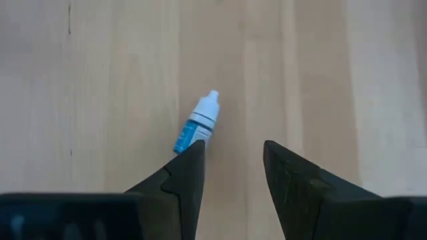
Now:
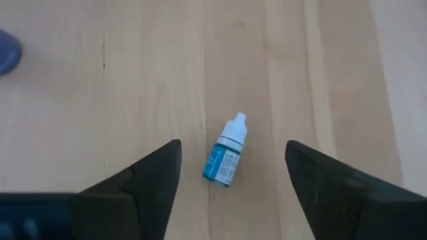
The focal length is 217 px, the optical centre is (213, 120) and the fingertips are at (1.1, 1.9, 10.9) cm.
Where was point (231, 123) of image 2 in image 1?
[204, 99]
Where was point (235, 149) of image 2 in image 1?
[207, 125]
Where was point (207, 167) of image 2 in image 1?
[178, 143]
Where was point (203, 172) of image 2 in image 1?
[174, 147]
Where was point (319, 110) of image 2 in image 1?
[290, 94]
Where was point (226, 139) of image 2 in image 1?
[198, 115]
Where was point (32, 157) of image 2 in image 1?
out of view
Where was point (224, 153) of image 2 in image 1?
[196, 128]
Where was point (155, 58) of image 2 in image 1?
[127, 28]
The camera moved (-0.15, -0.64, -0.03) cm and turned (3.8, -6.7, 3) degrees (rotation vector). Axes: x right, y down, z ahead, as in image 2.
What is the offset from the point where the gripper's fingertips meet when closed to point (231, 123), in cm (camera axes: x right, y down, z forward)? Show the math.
In image 1: (204, 99)
Lens distortion: small
Without the rotation = (204, 99) rotated by (-3.8, 6.7, -3) degrees = (229, 113)
Parallax in y = 113 − 123 = -10 px
Pixels from centre = 113 − 120 = -7 px
Depth = (focal length × move down − pixels from centre × move ahead) ÷ parallax = (217 × (-0.64) − (-7) × (-0.03)) ÷ (-10) = (-138.88 − 0.21) ÷ (-10) = -139.09 ÷ (-10) = 13.9 cm
Right of the camera = (x − centre x) × depth ÷ focal length = (231 − 213) × 13.9 ÷ 217 = 1.2 cm
Down from the camera = (y − centre y) × depth ÷ focal length = (123 − 120) × 13.9 ÷ 217 = 0.2 cm
Offset = (right, down, depth) − fingertips = (1.2, 0.2, 13.9) − (1.1, 1.9, 10.9) = (0.1, -1.7, 3.0) cm
Would the fingertips close on that exact spot? no
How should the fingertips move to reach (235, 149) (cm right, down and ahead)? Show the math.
In image 1: (207, 125)
Lens distortion: small, but the parallax is too slight for a reliable depth
Estimated depth ≈ 13.6 cm
Right of the camera = (x − centre x) × depth ÷ focal length = (235 − 213) × 13.6 ÷ 217 = 1.4 cm
Down from the camera = (y − centre y) × depth ÷ focal length = (149 − 120) × 13.6 ÷ 217 = 1.8 cm
Offset = (right, down, depth) − fingertips = (1.4, 1.8, 13.6) − (1.1, 1.9, 10.9) = (0.3, -0.1, 2.7) cm
Would the fingertips close on that exact spot? no
